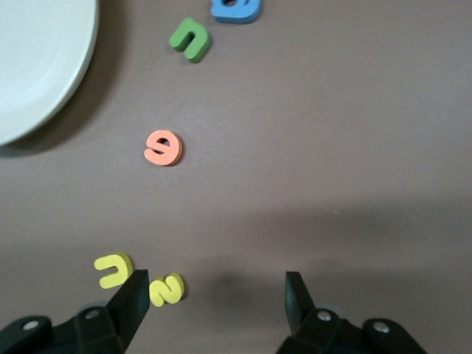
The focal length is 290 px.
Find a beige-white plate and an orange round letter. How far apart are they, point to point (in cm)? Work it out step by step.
Beige-white plate: at (37, 59), depth ~ 22.0 cm
Orange round letter: at (164, 147), depth ~ 20.6 cm
Gap in the image plane ~ 12.5 cm
Depth gap = 22.0 - 20.6 = 1.4 cm
Distance = sqrt(gap in the image plane**2 + depth gap**2) = sqrt(12.5**2 + 1.4**2) = 12.6 cm
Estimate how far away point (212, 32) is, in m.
0.210
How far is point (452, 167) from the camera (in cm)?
19.3
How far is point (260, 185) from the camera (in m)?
0.206
